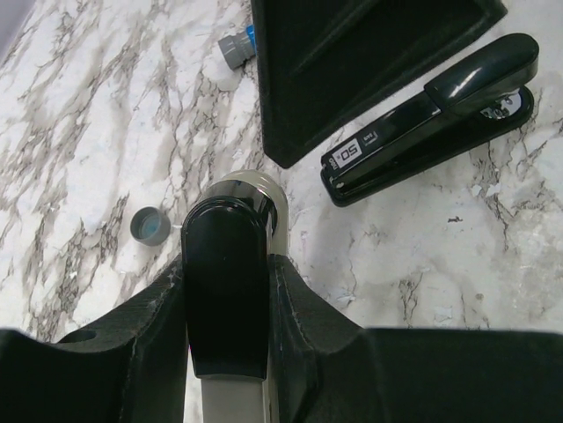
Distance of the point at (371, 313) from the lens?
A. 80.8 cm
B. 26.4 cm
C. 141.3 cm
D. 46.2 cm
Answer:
B.
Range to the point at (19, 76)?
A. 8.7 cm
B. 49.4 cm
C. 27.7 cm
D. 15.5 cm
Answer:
B.
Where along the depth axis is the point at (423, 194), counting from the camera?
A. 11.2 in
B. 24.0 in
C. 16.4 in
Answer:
A.
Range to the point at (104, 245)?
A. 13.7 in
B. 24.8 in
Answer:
A.
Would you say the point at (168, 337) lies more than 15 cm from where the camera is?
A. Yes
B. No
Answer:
B.
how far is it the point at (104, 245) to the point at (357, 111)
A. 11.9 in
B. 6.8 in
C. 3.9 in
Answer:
A.
